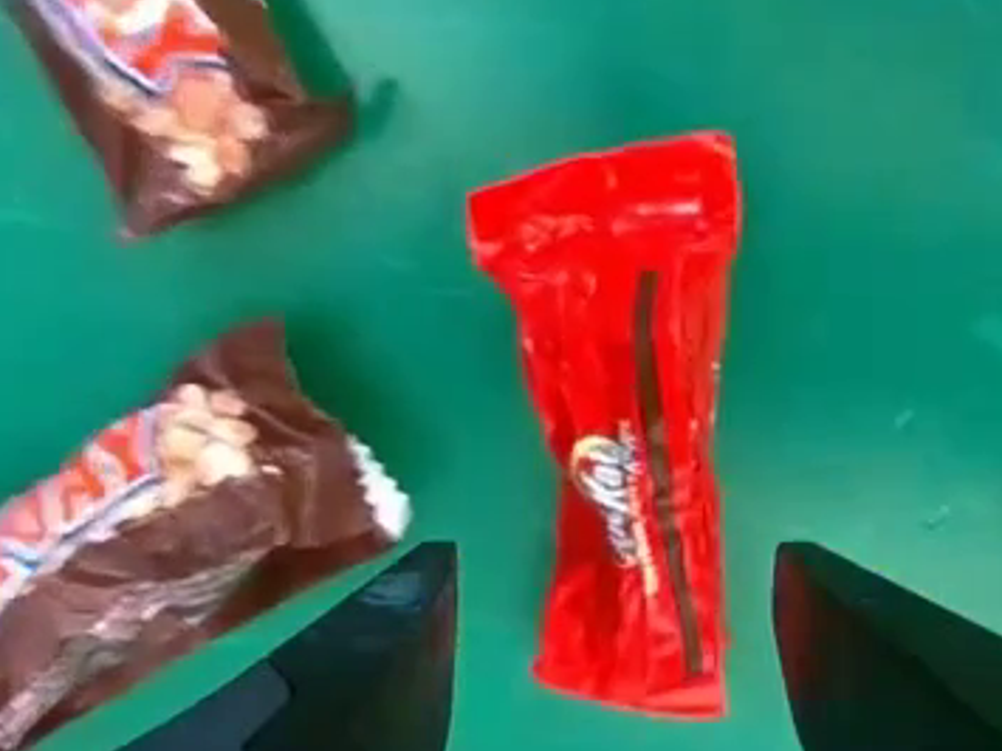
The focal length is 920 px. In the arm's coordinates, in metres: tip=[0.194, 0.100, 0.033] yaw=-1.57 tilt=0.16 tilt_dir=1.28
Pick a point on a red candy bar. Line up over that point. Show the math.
Red candy bar: at (630, 455)
Spot straight below the gripper: (649, 530)
Error right in the picture ≈ -0.002 m
Error up in the picture ≈ 0.011 m
Picture right, in the arm's axes = (cos(yaw), sin(yaw)) = (cos(-1.57), sin(-1.57)) = (0.001, -1.000)
Picture up, in the arm's axes = (-sin(yaw), cos(yaw)) = (1.000, 0.001)
Move = error right * picture right + error up * picture up = -0.002 * (0.001, -1.000) + 0.011 * (1.000, 0.001) = (0.011, 0.002) m
Goal = tip + move = (0.194, 0.100) + (0.011, 0.002) = (0.205, 0.102) m
Length of the move = sqrt(0.011^2 + 0.002^2) = 0.011 m
Lined up to begin with (within 0.02 m)? 0.011 < 0.02, so yes
